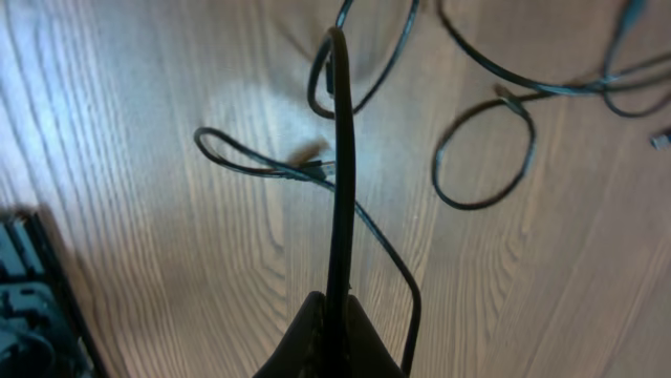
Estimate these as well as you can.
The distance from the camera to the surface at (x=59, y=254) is 31 cm.
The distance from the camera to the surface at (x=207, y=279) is 35 cm.
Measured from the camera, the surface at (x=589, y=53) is 31 cm away.
